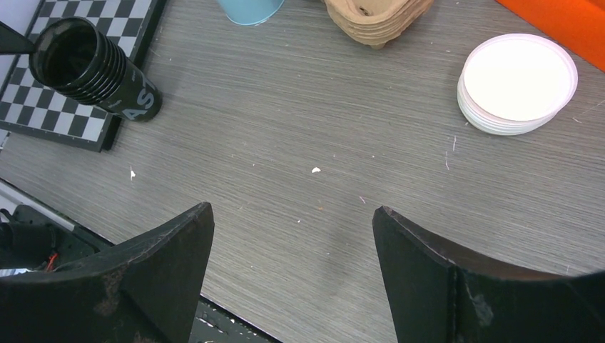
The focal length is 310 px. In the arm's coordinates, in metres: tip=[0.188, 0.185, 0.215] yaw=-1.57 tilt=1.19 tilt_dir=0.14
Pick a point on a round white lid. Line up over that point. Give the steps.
Round white lid: pixel (519, 74)
Going straight down, the gripper lands at: (355, 243)
Error right in the image ≈ 0.166 m
Error up in the image ≈ 0.145 m
Image right, in the arm's axes = (cos(yaw), sin(yaw)) = (cos(-1.57), sin(-1.57)) = (0.001, -1.000)
Image up, in the arm's axes = (-sin(yaw), cos(yaw)) = (1.000, 0.001)
Move = error right · image right + error up · image up = 0.166 · (0.001, -1.000) + 0.145 · (1.000, 0.001) = (0.145, -0.166) m
Target = tip + move = (0.188, 0.185) + (0.145, -0.166) = (0.333, 0.019) m
Distance to move = √(0.145² + (-0.166)²) = 0.220 m
Lined up before moving (within 0.02 m)? 0.220 ≥ 0.02, so no
